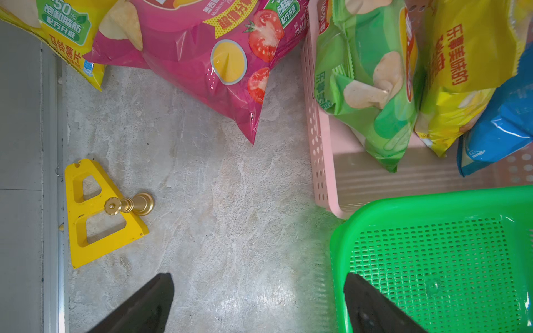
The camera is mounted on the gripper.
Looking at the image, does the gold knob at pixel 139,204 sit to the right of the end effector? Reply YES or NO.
NO
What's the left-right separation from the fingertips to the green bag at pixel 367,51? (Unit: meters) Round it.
Estimate: 0.09 m to the right.
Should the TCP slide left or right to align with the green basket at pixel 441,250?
The green basket at pixel 441,250? right.
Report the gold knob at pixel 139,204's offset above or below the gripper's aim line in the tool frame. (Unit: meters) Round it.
The up/down move of the end effector in its own frame that lines it up with the gold knob at pixel 139,204 is 0.06 m down.
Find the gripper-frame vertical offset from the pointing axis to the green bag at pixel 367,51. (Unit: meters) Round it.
The up/down offset of the green bag at pixel 367,51 from the tool axis, in the gripper's own frame, is 0.10 m up.
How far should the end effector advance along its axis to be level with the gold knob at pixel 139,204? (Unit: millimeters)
Around 140 mm to go.
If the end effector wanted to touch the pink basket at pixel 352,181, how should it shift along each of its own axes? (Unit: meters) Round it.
The hand-frame displacement from the fingertips to the pink basket at pixel 352,181 is 0.14 m to the right, 0.05 m down and 0.19 m forward.
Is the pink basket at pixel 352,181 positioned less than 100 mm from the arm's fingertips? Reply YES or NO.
NO
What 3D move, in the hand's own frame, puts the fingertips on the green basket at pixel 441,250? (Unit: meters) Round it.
The gripper should go 0.27 m to the right, 0.14 m down and 0.14 m forward.
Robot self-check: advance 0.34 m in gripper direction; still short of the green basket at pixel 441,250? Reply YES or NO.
NO
